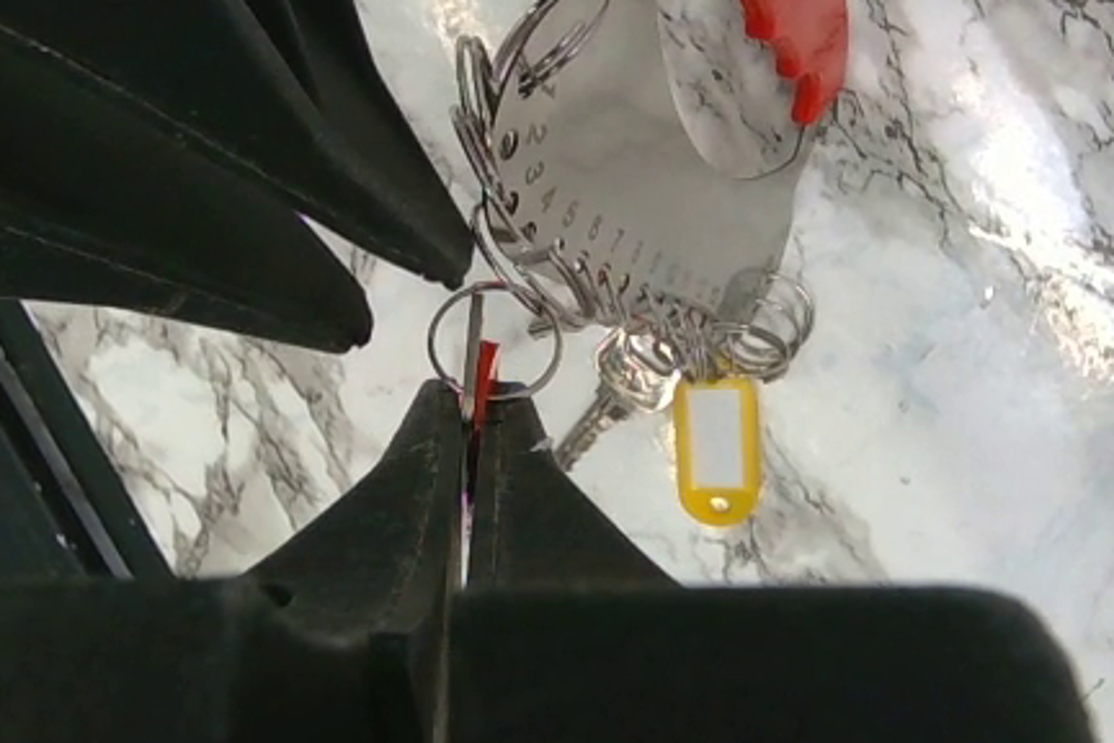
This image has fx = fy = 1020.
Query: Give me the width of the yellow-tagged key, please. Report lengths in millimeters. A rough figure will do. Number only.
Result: 22
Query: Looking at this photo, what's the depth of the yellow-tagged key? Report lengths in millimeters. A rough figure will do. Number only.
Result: 276
